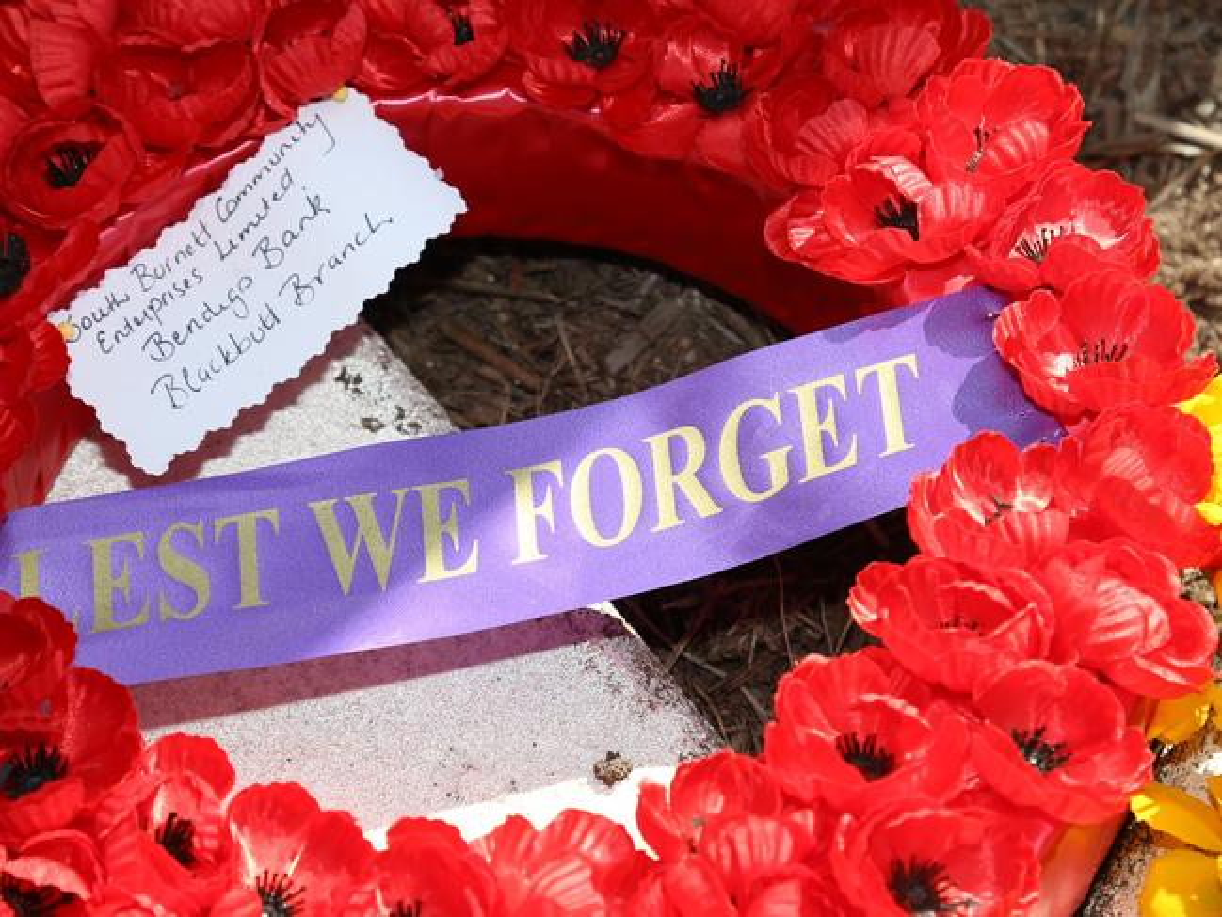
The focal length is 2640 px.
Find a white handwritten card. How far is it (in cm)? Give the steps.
Position in the image: (255, 277)
Edges: (100, 413), (405, 149)
Size in the image = sqrt((405 - 100)**2 + (413 - 149)**2) = 403 px
Real size ~ 9.2 cm
Depth = focal length * real size / size in the image = 2640 * 9.2 / 403 = 60.3 cm
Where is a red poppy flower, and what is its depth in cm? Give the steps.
Position in the image: (882, 221)
Edges: (767, 236), (1000, 204)
Size in the image = sqrt((1000 - 767)**2 + (236 - 204)**2) = 235 px
Real size ~ 5.0 cm
Depth = focal length * real size / size in the image = 2640 * 5.0 / 235 = 56.2 cm
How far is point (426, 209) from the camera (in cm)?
60.1
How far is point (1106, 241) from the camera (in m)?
0.559
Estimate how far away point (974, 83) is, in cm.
56.4
